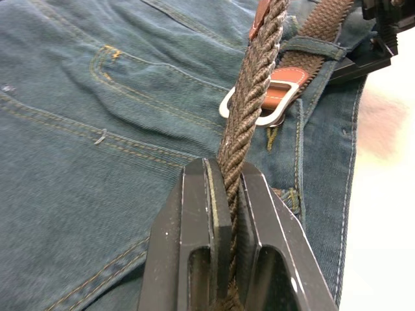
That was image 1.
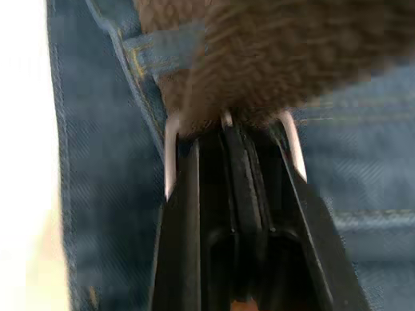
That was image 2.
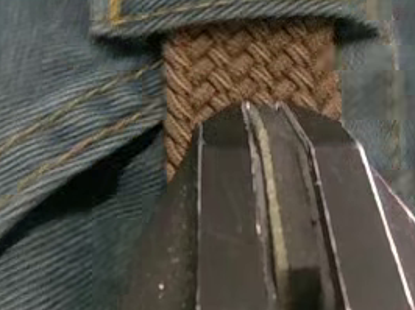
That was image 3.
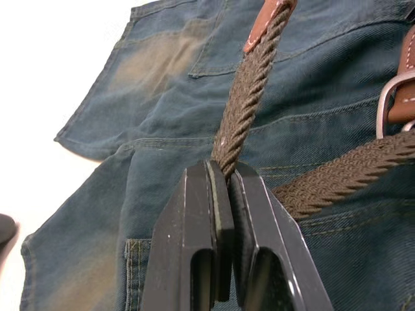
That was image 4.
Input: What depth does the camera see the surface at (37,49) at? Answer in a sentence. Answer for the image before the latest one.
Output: The camera is separated from the surface at (37,49) by 10.4 cm.
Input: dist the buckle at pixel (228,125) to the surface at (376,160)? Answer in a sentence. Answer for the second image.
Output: From the buckle at pixel (228,125) to the surface at (376,160) it is 5.6 cm.
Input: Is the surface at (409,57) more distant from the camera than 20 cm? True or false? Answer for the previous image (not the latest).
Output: false
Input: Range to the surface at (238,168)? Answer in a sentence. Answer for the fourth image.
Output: The surface at (238,168) appears at a camera distance of 8.2 cm.
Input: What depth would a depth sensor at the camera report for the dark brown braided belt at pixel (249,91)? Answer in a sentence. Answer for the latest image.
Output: The z-distance from the camera to the dark brown braided belt at pixel (249,91) is 8.8 cm.
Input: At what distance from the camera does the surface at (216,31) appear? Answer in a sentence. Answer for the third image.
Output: Along the camera's viewing axis, the surface at (216,31) is 9.7 cm out.
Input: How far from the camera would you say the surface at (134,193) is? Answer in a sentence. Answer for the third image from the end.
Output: Relative to the camera, the surface at (134,193) sits at a depth of 10.6 cm.
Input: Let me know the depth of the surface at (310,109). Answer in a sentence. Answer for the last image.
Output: In camera coordinates, the surface at (310,109) has a depth of 18.5 cm.
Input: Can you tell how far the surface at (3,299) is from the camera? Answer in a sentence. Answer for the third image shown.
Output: Measured from the camera, the surface at (3,299) is 8.8 cm away.
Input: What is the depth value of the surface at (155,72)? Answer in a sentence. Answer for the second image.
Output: The surface at (155,72) is at a depth of 10.9 cm.
